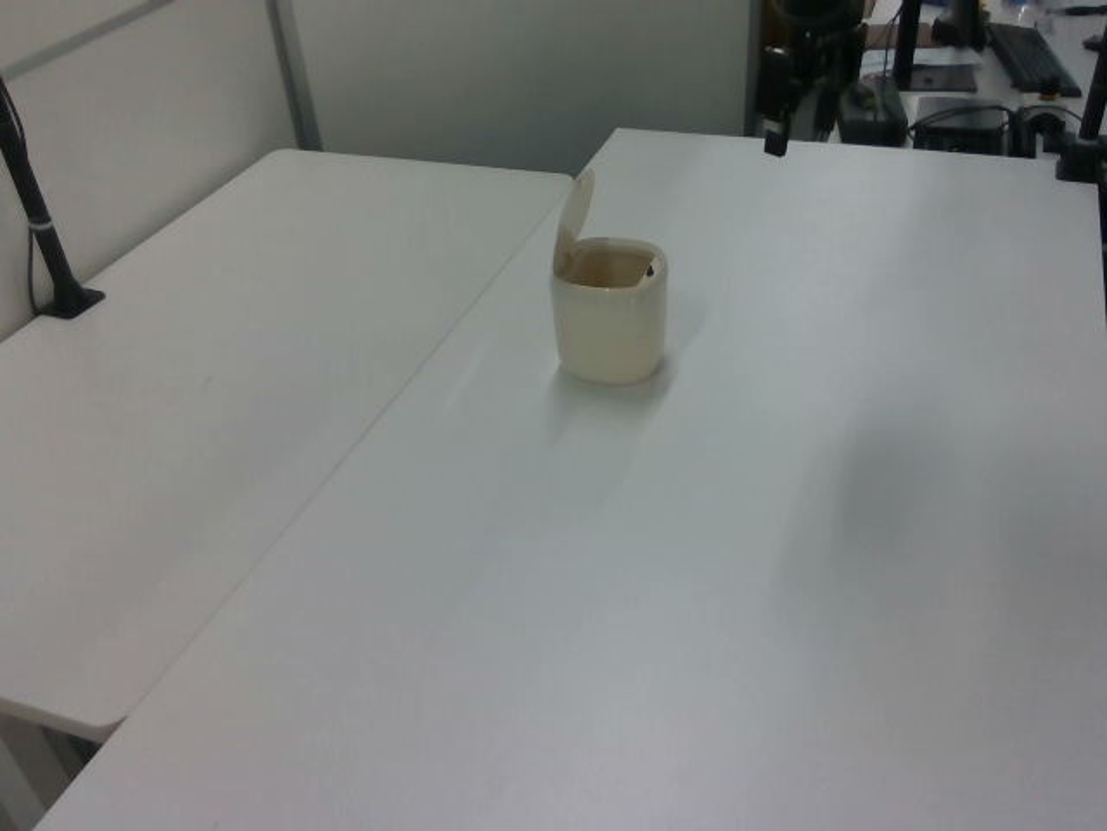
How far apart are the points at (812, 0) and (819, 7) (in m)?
0.009
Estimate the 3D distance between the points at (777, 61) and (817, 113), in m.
0.135
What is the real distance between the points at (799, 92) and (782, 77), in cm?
3.6
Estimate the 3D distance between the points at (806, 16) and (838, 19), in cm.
2.7
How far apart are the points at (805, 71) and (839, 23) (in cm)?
5.2
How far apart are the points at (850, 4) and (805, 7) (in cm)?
3.9
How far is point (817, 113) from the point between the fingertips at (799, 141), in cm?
4.4
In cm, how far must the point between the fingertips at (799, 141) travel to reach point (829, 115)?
4.4
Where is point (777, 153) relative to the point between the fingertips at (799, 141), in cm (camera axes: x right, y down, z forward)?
-2.9, 2.0, -3.1
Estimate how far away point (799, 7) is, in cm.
94.3
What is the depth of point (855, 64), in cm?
103.6
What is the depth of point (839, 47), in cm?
98.6
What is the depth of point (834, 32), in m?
0.946
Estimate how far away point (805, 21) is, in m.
0.946
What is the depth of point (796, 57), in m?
0.962
